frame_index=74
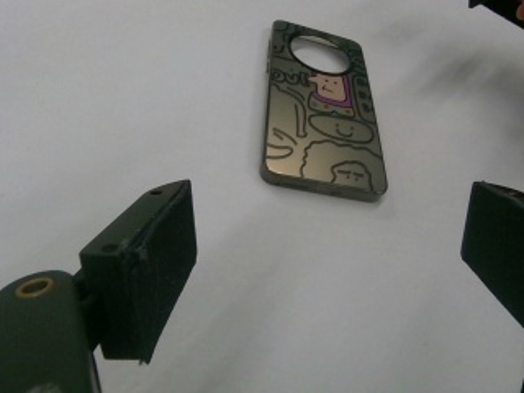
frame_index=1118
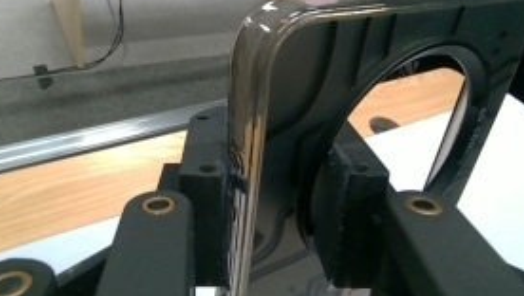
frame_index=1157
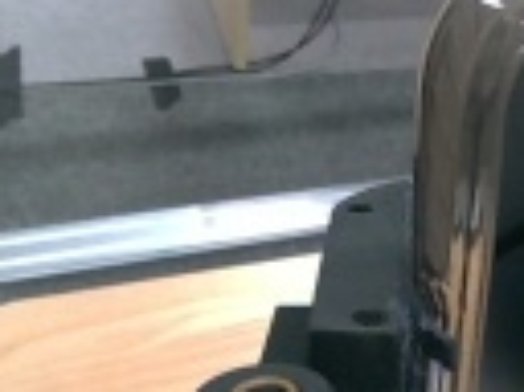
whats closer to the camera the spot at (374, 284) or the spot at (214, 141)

The nearer one is the spot at (374, 284).

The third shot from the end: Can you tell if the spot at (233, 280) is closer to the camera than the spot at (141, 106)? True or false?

true

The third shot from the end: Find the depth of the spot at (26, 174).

That's 0.181 m.

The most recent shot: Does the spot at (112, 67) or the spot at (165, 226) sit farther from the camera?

I think the spot at (112, 67).

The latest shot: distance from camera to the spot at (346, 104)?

It's roughly 1.649 m from the lens.

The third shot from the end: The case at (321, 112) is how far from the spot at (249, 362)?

They're about 0.159 m apart.

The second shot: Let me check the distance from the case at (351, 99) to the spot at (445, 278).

0.038 m or so.

